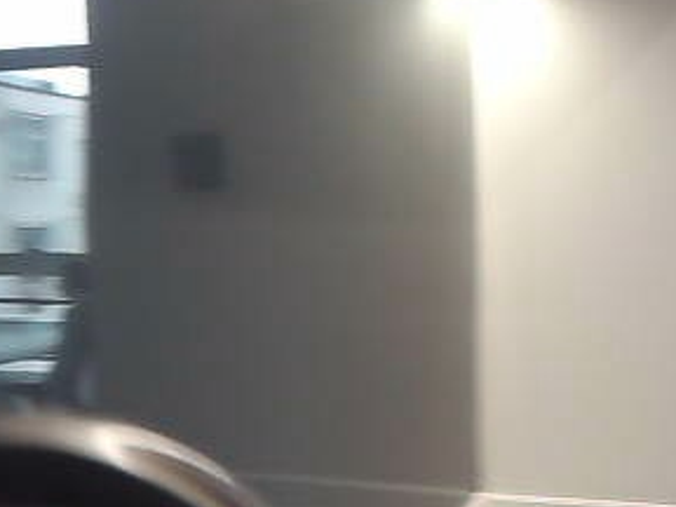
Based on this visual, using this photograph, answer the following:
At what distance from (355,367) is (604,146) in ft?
1.647

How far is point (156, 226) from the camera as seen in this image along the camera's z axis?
30.15 inches

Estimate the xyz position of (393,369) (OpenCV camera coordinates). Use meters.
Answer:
(0.059, 0.123, 1.124)

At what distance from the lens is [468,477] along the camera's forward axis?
1.366 meters

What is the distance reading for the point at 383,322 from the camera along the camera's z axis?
1114 millimetres

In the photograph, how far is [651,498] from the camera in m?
1.340

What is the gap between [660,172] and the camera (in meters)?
1.314

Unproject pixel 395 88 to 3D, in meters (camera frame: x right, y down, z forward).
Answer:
(0.065, -0.186, 1.197)

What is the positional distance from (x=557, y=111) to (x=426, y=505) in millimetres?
528

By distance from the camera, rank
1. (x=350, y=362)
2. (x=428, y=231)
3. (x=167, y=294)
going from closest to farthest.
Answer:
(x=167, y=294) < (x=350, y=362) < (x=428, y=231)

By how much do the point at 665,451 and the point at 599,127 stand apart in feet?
1.381

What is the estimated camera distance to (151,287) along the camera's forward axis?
2.457ft

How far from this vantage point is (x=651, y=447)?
1.337m

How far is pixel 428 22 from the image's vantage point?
4.272 ft

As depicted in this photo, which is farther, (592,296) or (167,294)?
(592,296)

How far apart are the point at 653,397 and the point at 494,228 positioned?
0.978ft

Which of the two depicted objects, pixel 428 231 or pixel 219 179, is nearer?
pixel 219 179

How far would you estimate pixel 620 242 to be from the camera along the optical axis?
52.61 inches

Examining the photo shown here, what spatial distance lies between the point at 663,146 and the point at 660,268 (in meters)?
0.153

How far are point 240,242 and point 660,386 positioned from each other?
697 mm

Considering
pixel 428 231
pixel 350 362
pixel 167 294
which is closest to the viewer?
pixel 167 294

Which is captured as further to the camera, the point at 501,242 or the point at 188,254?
the point at 501,242

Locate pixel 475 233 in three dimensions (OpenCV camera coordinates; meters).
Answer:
(0.184, -0.027, 1.416)
